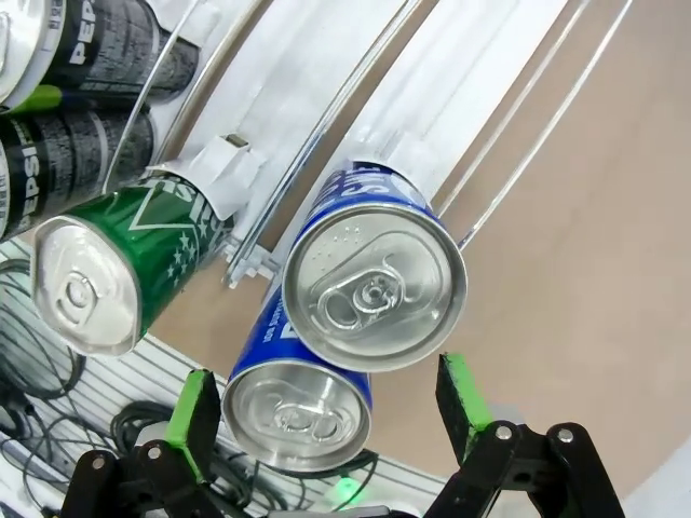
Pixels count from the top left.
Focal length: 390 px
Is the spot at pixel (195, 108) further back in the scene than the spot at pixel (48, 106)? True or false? True.
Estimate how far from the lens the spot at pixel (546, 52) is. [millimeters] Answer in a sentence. In this image, the depth of the spot at pixel (546, 52) is roughly 199 millimeters.
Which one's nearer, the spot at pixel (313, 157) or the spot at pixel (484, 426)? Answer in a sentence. When the spot at pixel (313, 157) and the spot at pixel (484, 426) are compared by distance to the camera, the closer is the spot at pixel (484, 426).
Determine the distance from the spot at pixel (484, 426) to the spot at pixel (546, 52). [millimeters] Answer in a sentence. The Euclidean distance from the spot at pixel (484, 426) to the spot at pixel (546, 52) measures 225 millimeters.
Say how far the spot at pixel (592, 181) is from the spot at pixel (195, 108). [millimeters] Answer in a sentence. The real-world distance between the spot at pixel (592, 181) and the spot at pixel (195, 108) is approximately 264 millimeters.
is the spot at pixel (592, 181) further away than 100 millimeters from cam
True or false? True.
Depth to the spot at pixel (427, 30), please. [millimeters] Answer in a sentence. From the viewpoint of this photo, the spot at pixel (427, 30) is 194 millimeters away.
